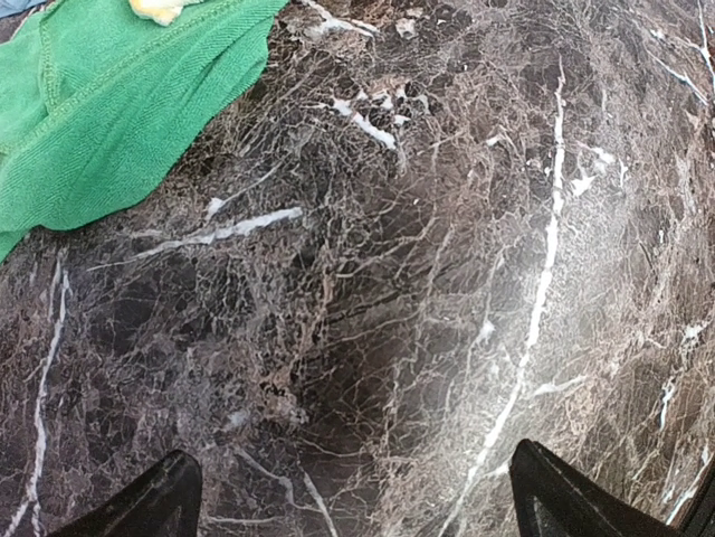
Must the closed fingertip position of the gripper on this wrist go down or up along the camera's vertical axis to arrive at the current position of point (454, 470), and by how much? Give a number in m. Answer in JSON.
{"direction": "down", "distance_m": 0.040}

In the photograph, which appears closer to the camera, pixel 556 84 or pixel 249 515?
pixel 249 515

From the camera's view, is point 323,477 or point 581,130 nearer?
point 323,477

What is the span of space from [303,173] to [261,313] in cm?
6.7

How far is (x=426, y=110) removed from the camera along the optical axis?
17.9 centimetres

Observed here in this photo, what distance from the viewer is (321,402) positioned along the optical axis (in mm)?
163

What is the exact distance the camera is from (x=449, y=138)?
0.583 ft

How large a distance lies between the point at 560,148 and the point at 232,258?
0.585 feet

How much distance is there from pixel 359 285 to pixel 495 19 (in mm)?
182

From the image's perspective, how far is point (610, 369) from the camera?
0.545 feet

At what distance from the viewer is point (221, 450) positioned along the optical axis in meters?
0.159

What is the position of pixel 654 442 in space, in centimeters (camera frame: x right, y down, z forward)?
(18.2, 10.3, 16.1)

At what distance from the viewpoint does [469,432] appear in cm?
16.2

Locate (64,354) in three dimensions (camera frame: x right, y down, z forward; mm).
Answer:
(-151, 45, 161)

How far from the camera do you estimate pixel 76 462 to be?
155mm

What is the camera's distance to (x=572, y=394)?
16.5 cm

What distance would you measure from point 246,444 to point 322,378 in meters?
0.048

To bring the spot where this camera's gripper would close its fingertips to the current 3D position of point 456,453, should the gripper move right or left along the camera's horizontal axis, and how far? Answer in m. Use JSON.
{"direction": "right", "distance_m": 0.048}

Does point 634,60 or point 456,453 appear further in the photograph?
point 634,60

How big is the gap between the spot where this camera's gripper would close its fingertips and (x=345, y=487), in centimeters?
8.0

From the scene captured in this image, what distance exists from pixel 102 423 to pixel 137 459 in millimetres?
26

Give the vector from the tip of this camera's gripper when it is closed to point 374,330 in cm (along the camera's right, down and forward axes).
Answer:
(0.9, -2.7, 7.4)

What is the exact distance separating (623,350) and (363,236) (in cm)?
15.4

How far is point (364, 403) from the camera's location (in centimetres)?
16.3

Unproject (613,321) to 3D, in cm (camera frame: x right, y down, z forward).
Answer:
(14.1, 2.7, 16.9)
